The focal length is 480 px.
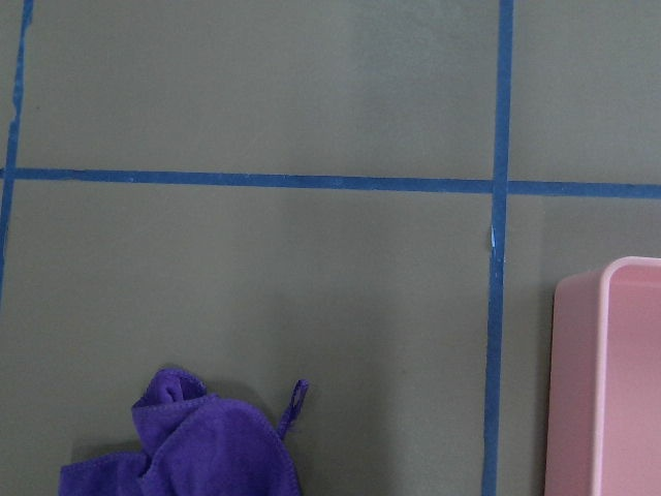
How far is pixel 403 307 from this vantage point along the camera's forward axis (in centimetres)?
35.3

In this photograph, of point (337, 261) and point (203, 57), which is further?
point (203, 57)

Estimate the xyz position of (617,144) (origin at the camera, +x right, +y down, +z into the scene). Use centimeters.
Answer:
(20.3, -7.3, 34.0)

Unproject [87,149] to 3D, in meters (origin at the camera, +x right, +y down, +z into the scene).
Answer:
(-0.203, -0.081, 0.396)

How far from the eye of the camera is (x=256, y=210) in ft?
1.22

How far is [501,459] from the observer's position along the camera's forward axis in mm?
336

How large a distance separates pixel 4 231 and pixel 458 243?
373 mm

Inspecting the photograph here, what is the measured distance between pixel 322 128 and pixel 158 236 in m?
0.16

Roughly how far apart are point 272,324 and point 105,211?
0.17 meters

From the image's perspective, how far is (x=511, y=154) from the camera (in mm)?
349

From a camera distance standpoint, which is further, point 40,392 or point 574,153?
point 40,392

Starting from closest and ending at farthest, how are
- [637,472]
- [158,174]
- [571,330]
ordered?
[571,330] → [637,472] → [158,174]

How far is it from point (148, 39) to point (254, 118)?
4.57 inches

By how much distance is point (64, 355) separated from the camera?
387 millimetres

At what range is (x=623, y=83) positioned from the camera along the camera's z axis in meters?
0.34

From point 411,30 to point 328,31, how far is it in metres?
0.06

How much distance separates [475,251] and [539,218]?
51mm

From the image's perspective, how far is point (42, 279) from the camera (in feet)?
1.29

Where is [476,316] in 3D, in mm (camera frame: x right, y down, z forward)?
(105, 51, 345)

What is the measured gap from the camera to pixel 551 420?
0.33 m

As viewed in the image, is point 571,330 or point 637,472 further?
point 637,472

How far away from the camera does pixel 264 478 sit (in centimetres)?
34.5

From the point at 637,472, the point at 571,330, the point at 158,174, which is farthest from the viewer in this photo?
the point at 158,174
